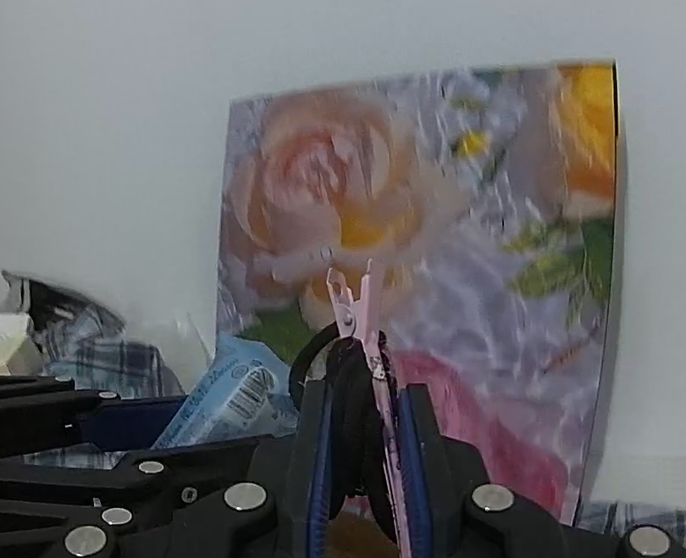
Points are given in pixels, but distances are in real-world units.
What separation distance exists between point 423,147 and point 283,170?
0.114 meters

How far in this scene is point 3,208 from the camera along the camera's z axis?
737 mm

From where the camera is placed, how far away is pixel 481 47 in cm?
32.7

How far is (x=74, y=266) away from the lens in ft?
2.142

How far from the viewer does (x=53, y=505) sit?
0.099 m

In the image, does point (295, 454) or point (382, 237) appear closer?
point (295, 454)

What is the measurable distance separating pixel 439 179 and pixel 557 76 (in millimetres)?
97

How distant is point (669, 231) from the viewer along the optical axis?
0.304m

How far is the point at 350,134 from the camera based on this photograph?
13.66 inches

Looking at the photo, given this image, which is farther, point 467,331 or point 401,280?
point 401,280

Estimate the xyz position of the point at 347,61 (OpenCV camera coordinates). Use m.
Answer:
(0.003, -0.167, 0.378)

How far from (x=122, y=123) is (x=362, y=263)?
0.352 metres

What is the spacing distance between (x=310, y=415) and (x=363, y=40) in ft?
1.102

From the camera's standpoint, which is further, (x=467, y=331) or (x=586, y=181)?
(x=467, y=331)

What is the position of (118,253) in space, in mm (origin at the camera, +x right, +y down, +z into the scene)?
(-271, -30, 587)

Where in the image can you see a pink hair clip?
[361, 316]

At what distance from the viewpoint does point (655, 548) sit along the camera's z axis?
0.061m

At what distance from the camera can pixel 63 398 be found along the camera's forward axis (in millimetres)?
167
